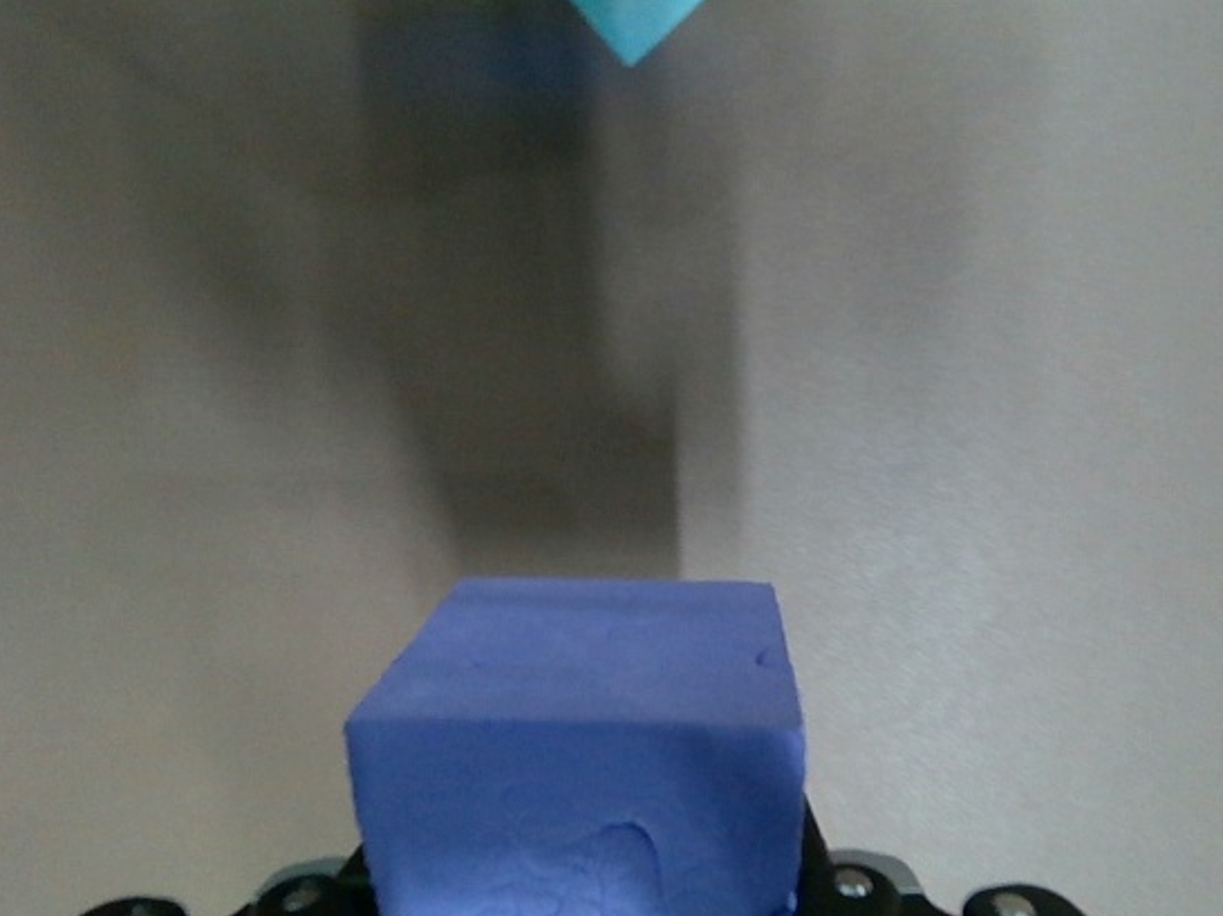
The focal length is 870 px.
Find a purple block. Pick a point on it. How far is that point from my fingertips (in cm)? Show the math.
Where the fingertips would meet: at (606, 798), depth ≈ 16.4 cm
Purple block: at (576, 758), depth ≈ 10.2 cm
Forward = object depth - fingertip depth = 10.2 - 16.4 = -6.2 cm
Right of the fingertips ≈ 0.1 cm
Down from the fingertips ≈ -2.7 cm
Distance = √(forward² + right² + down²) = √((-6.2)² + 0.1² + (-2.7)²) = 6.8 cm
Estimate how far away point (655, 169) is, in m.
0.219
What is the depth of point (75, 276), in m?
0.231
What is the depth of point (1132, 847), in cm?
24.7
